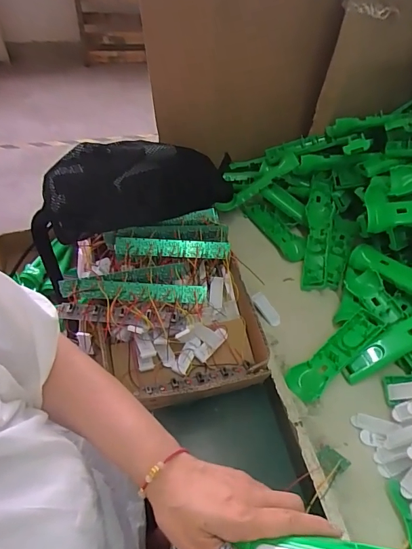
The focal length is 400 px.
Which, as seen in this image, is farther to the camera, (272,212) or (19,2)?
(19,2)

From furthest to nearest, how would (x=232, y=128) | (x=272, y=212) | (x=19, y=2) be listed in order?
(x=19, y=2) > (x=232, y=128) > (x=272, y=212)

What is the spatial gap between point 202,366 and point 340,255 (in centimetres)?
30.6

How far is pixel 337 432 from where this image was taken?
492 millimetres

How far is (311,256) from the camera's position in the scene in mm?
641

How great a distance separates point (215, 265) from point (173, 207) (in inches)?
4.43

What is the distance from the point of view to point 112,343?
50.6 centimetres

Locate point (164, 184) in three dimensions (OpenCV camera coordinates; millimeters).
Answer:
(-55, -120, 526)

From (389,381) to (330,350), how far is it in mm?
89

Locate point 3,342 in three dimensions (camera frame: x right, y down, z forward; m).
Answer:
(-0.152, 0.051, 0.297)

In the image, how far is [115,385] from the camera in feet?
1.212

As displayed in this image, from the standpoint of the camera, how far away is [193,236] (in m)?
0.566

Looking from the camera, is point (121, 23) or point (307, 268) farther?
point (121, 23)

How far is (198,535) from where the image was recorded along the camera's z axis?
28.6 centimetres

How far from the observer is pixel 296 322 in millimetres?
597

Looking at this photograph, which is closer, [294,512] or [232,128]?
[294,512]

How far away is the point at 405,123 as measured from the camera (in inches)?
24.58

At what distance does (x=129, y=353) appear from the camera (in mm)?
512

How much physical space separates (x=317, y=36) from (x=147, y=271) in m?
0.493

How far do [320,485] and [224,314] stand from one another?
24.2 cm

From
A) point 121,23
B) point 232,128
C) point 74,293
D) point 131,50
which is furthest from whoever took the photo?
point 131,50

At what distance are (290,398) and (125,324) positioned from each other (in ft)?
0.744

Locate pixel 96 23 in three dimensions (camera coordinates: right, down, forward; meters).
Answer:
(-0.354, -0.813, 1.281)
